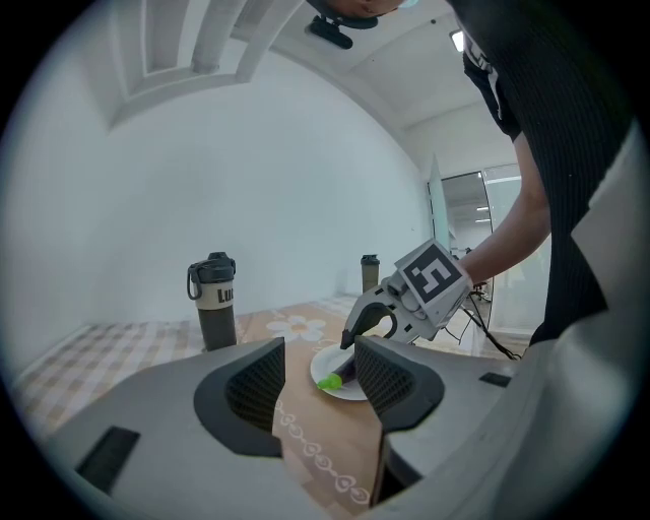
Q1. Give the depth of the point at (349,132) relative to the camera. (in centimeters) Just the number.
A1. 90.3

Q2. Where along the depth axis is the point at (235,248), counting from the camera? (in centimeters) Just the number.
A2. 50.7

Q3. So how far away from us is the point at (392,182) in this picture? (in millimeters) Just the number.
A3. 1256

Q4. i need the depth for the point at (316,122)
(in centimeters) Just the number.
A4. 72.2

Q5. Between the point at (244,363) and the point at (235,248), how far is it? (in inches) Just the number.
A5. 21.0

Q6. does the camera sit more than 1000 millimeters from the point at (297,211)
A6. Nope

